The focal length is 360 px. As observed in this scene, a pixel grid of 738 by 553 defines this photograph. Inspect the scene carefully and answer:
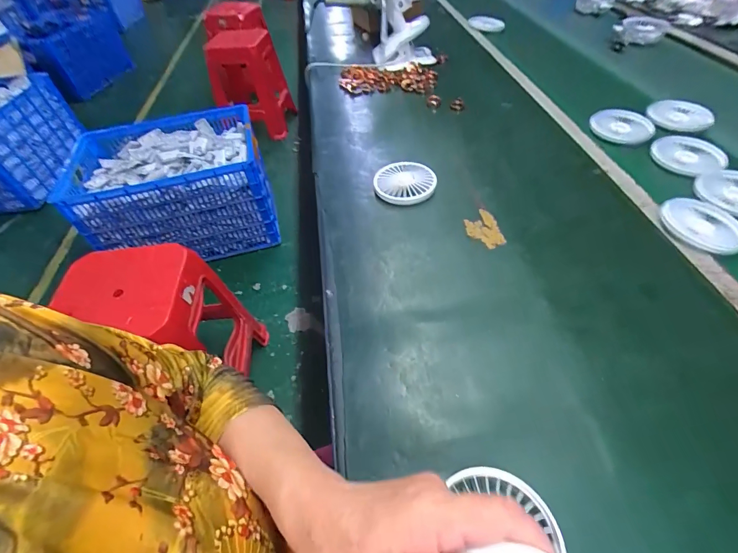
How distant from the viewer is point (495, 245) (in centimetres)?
44.5

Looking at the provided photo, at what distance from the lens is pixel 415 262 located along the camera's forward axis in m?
0.433

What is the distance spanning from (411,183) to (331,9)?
64.2 centimetres

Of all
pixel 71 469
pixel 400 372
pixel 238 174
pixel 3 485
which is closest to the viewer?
pixel 3 485

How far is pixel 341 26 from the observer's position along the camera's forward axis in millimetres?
970

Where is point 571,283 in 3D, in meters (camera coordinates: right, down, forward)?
(0.227, 0.008, 0.404)

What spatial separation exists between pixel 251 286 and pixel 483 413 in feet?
3.772

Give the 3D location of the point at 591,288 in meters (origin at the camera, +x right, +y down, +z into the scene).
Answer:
(0.243, 0.013, 0.395)

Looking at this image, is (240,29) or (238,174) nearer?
(238,174)

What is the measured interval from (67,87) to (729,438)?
9.594 ft

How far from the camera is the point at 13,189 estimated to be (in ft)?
4.759

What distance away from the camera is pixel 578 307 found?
38.2 centimetres

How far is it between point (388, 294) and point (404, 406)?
0.123 meters

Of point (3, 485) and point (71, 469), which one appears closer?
point (3, 485)

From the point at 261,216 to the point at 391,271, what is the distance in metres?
1.015

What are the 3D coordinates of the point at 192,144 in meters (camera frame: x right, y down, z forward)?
(-0.607, -0.458, 1.249)

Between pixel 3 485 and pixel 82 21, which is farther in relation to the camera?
pixel 82 21

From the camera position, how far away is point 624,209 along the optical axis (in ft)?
1.536

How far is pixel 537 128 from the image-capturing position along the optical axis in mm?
615

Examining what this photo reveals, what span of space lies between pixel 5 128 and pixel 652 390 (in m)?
2.062

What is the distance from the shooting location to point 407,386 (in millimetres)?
337

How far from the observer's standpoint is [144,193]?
1.103 metres

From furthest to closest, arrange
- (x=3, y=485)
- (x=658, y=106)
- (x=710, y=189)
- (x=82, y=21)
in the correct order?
1. (x=82, y=21)
2. (x=658, y=106)
3. (x=710, y=189)
4. (x=3, y=485)
